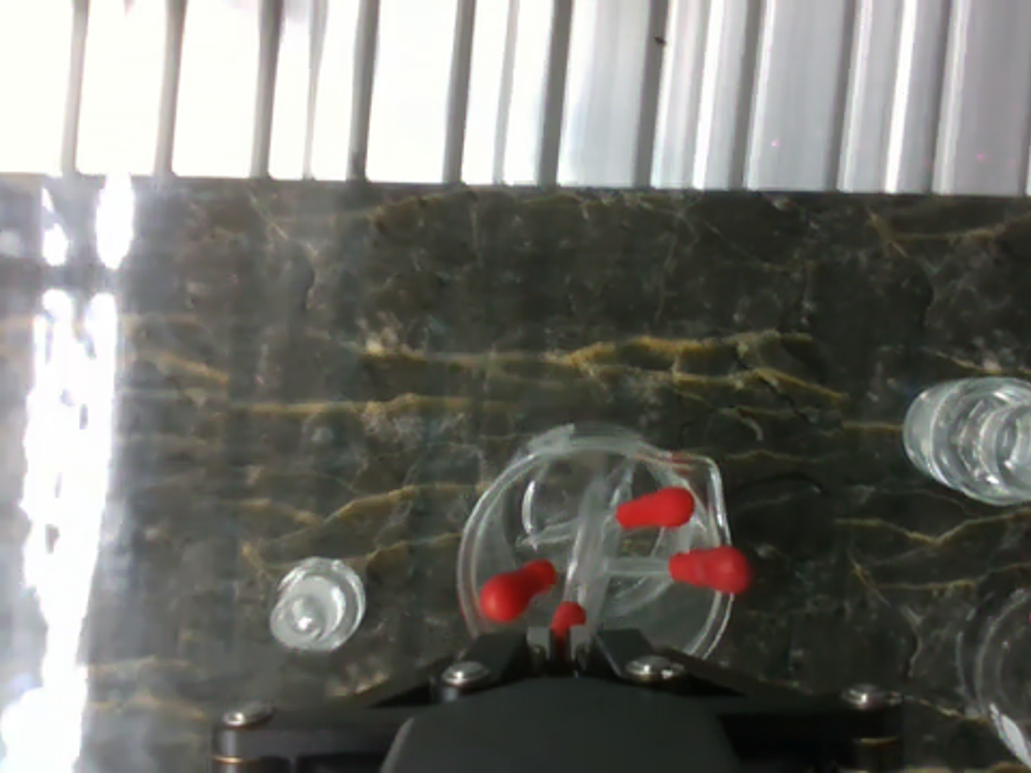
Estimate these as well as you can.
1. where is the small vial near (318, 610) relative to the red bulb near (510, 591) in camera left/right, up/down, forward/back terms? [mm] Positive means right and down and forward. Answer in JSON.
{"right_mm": -85, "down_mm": 30, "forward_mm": 103}
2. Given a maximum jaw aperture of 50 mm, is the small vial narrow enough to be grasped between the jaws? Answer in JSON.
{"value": true}
